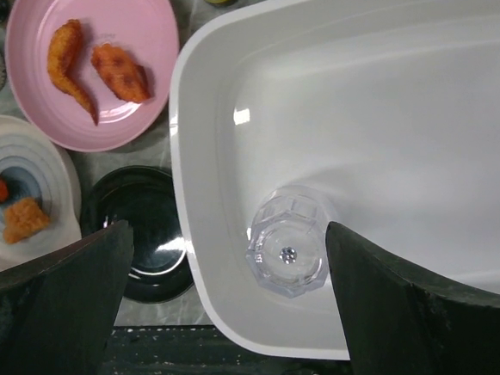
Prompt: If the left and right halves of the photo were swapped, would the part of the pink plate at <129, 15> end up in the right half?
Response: yes

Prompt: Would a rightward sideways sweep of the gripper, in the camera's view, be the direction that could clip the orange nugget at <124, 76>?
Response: no

